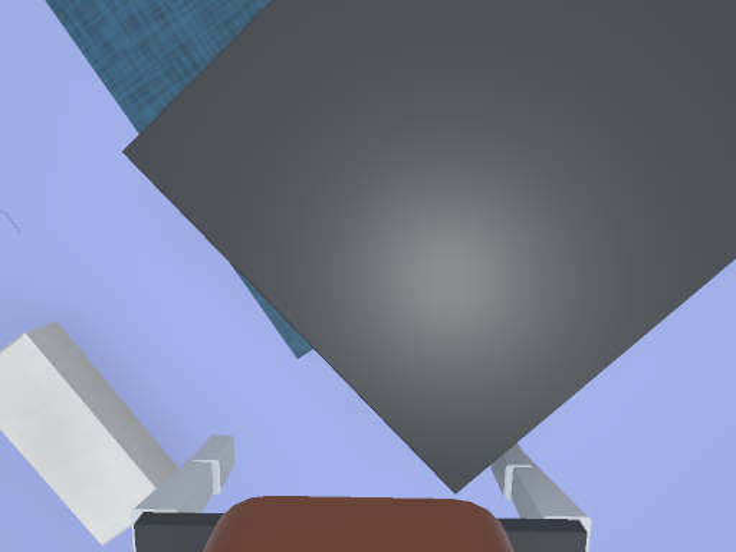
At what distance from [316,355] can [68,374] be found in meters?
0.097

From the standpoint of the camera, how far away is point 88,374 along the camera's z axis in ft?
0.598

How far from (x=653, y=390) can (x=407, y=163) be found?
153 mm

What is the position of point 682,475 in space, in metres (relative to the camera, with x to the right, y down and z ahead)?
(0.142, 0.090, 0.199)

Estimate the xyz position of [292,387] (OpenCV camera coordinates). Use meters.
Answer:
(-0.033, 0.048, 0.191)

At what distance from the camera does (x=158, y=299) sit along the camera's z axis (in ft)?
0.609

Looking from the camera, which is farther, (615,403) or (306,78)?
(615,403)

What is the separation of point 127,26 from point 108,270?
0.097 m

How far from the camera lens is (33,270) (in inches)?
7.22

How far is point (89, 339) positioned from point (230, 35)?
0.138 m

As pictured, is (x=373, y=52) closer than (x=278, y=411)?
Yes

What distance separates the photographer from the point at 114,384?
0.190 meters

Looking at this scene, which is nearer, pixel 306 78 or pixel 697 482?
pixel 306 78

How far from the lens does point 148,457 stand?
183 mm

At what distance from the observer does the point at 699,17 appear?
5.11 inches

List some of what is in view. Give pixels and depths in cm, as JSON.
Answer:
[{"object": "box", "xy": [463, 193], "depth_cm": 13.6}, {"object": "block", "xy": [78, 430], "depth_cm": 17.2}]

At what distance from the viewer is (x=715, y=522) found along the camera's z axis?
0.202 meters

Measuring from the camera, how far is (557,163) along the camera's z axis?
135mm
